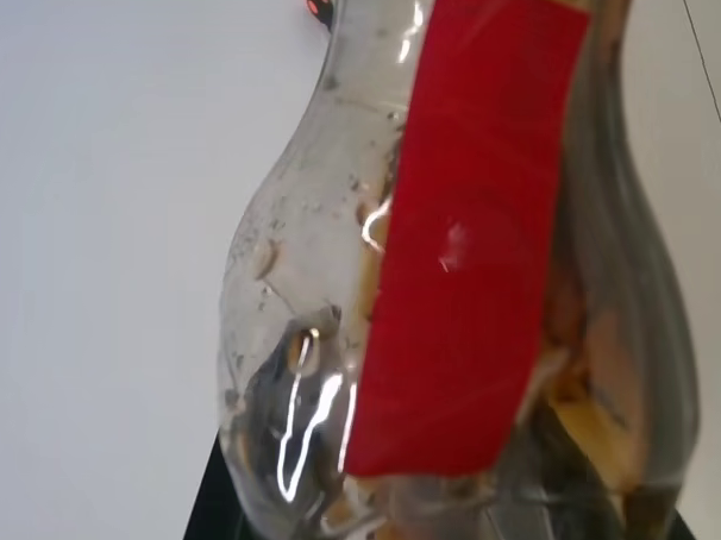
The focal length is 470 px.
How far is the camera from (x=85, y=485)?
1.067 feet

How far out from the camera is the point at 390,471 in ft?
0.215

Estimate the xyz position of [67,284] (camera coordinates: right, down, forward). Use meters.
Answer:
(-0.216, 0.011, 0.341)

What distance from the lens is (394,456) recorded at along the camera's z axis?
0.068 m

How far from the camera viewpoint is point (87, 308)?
33.7cm

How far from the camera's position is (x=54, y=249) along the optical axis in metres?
0.345

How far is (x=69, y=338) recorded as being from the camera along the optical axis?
337 mm

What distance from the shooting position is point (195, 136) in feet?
1.085

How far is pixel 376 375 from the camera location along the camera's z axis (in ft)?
0.330

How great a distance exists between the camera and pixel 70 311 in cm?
33.8
